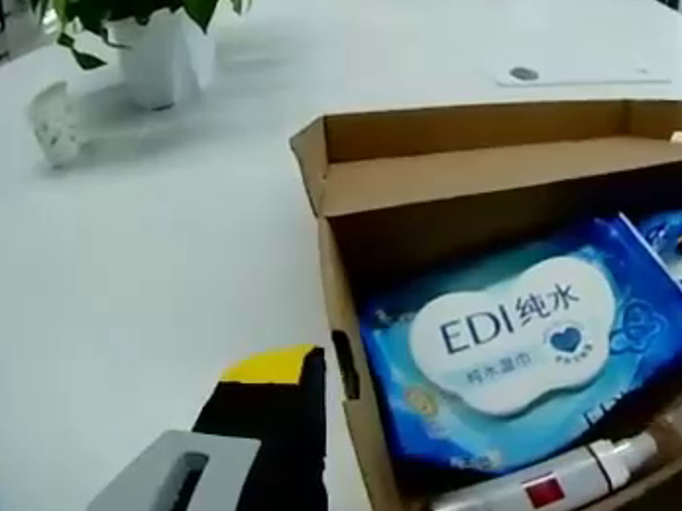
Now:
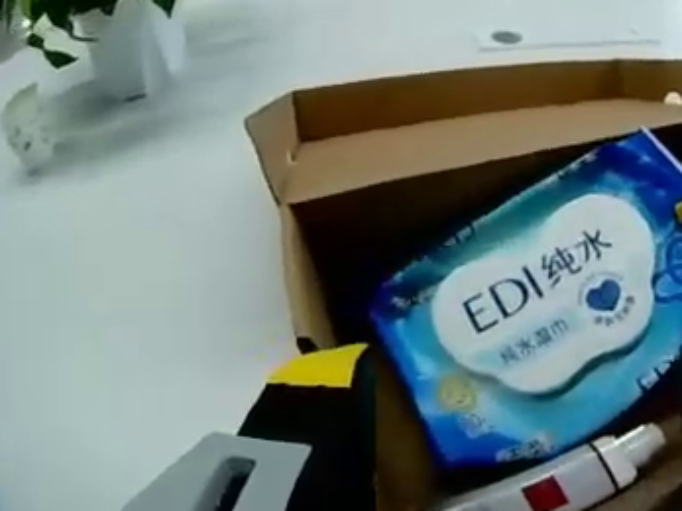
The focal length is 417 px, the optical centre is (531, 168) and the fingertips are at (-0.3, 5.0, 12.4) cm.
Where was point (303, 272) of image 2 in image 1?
[338, 279]
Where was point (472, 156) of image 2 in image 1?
[494, 183]
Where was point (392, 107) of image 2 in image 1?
[416, 135]
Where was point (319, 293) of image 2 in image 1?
[350, 300]
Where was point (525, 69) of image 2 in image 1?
[541, 107]
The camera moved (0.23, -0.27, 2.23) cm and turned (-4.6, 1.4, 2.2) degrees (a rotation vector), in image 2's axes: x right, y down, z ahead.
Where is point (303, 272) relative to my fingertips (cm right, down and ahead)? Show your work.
Match in image 1: (338, 279)
Lens distortion: too large to triangulate
Depth: about 13.8 cm
Right of the camera: about -8.7 cm
Down from the camera: about 4.0 cm
Offset = (right, down, depth) - fingertips = (-8.7, 4.0, 13.8) - (-0.3, 5.0, 12.4) = (-8.4, -1.0, 1.4) cm
Is that point where the fingertips would close? no
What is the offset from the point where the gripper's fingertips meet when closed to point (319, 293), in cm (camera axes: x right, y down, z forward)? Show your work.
Match in image 1: (350, 300)
Lens distortion: too large to triangulate
Depth: about 15.6 cm
Right of the camera: about -9.1 cm
Down from the camera: about 5.4 cm
Offset = (right, down, depth) - fingertips = (-9.1, 5.4, 15.6) - (-0.3, 5.0, 12.4) = (-8.8, 0.4, 3.2) cm
Is that point where the fingertips would close? no
